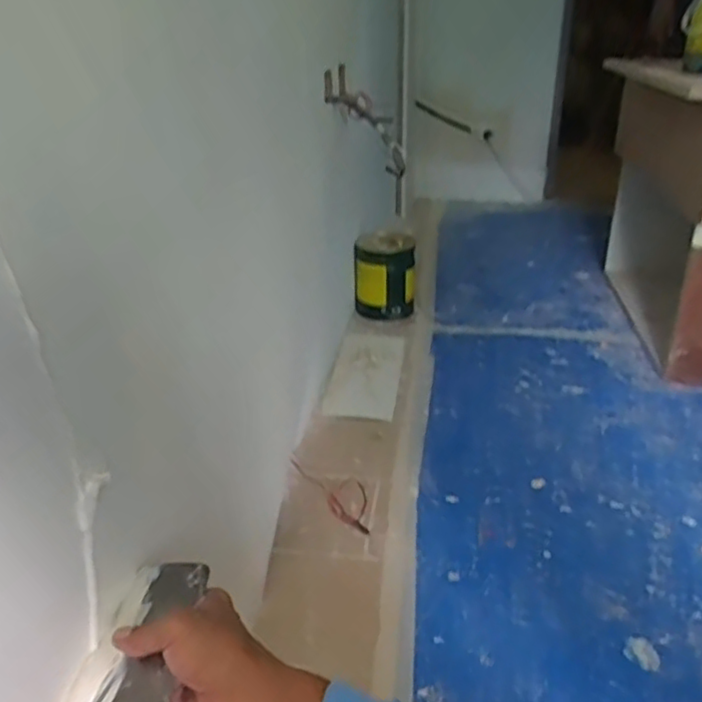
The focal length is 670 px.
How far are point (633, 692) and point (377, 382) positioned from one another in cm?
83.9

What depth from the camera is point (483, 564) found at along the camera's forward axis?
1.034m

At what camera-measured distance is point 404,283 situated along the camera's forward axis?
187.5 cm

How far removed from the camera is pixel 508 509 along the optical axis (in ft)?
3.736

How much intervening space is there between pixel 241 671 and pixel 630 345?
1.546m

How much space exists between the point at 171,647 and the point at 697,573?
878 millimetres

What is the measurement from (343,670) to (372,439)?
1.757 ft

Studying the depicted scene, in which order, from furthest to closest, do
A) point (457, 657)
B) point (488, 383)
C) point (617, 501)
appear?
1. point (488, 383)
2. point (617, 501)
3. point (457, 657)

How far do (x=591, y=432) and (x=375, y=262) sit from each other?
740mm

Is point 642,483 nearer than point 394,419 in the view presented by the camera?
Yes

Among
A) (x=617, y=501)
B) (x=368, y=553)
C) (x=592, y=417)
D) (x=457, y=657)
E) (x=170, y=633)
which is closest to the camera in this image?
(x=170, y=633)

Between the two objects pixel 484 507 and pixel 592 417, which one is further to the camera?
pixel 592 417

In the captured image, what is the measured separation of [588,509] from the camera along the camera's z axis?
3.790 ft

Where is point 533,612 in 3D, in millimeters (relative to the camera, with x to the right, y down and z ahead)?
(256, 366, 937)

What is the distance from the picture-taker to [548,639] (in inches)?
35.23

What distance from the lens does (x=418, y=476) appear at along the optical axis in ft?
4.018

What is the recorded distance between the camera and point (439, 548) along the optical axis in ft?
3.460

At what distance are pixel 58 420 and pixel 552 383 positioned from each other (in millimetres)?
1282

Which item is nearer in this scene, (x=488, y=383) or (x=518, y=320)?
(x=488, y=383)

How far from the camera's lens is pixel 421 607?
95.3cm

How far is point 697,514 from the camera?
1136 mm

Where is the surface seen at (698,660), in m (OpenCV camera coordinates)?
(0.454, 0.404, 0.874)

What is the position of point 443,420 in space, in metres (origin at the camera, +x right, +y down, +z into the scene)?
(0.193, 0.145, 1.396)
